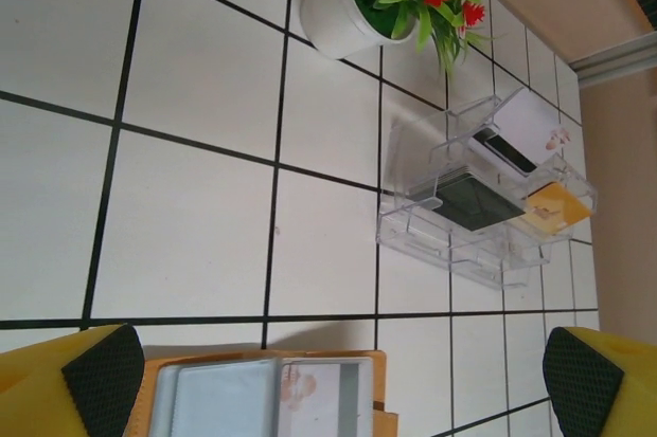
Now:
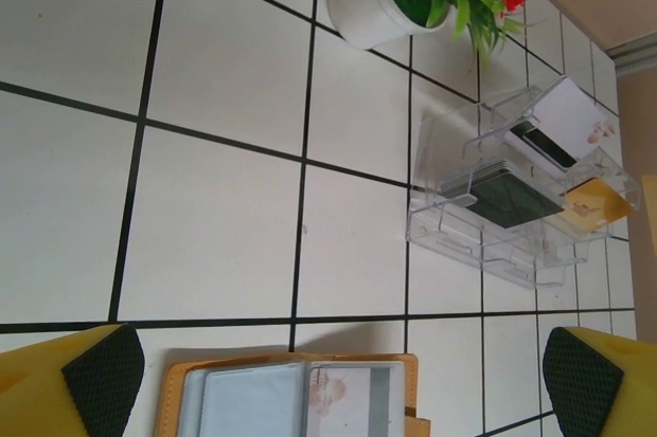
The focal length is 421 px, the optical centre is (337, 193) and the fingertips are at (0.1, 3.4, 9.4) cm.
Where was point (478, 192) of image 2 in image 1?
[445, 196]
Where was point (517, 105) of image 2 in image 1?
[480, 113]
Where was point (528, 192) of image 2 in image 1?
[492, 196]
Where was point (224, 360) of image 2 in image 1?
[196, 356]
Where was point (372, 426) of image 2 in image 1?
[342, 420]
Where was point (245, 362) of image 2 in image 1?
[217, 358]
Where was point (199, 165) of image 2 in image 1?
[174, 168]
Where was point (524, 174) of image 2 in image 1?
[487, 178]
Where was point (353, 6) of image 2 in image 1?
[324, 18]
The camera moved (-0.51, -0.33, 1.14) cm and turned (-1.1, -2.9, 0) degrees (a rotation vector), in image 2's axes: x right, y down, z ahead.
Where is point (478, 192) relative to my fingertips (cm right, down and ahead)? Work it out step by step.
In image 1: (445, 196)
Lens distortion: small, but the shift is too small to rely on once the turn is undone
Estimated depth ≈ 30.2 cm
Right of the camera = (x - centre x) * depth / focal length = (478 - 337) * 30.2 / 421 = 10.1 cm
Down from the camera = (y - centre y) * depth / focal length = (192 - 193) * 30.2 / 421 = -0.1 cm
From the fingertips = (right, down, depth) - fingertips = (10.1, -0.1, 30.2) - (0.1, 3.4, 9.4) = (10.0, -3.5, 20.8) cm
Would closing now pinch that exact spot? no
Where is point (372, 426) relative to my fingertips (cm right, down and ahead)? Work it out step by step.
In image 1: (342, 420)
Lens distortion: small
With the camera's turn undone = (342, 420) rotated by (1.1, 2.9, 0) degrees = (363, 410)
Shift in y = 410 - 426 = -16 px
Pixels from centre = 410 - 193 = 217 px
Depth = (focal length * move down - pixels from centre * move ahead) / shift = (421 * (-0.33) - 217 * 1.14) / (-16) = (-138.93 - 247.38) / (-16) = -386.31 / (-16) = 24.1 cm
Right of the camera ≈ 2.0 cm
Down from the camera ≈ 13.5 cm
From the fingertips = (right, down, depth) - fingertips = (2.0, 13.5, 24.1) - (0.1, 3.4, 9.4) = (1.9, 10.1, 14.7) cm
Would closing now pinch that exact spot? no
